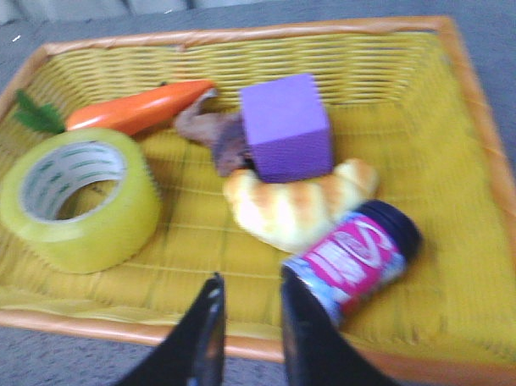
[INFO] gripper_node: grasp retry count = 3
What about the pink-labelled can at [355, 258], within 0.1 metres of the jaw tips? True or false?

false

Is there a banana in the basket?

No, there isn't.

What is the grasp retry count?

The grasp retry count is 3.

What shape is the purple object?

A cube.

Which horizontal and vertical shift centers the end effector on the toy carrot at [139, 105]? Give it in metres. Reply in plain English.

Needs 0.10 metres left and 0.01 metres up to point at the toy carrot at [139, 105].

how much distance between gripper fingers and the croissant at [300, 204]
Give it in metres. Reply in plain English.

Close to 0.17 metres.

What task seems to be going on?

Picking objects from a basket.

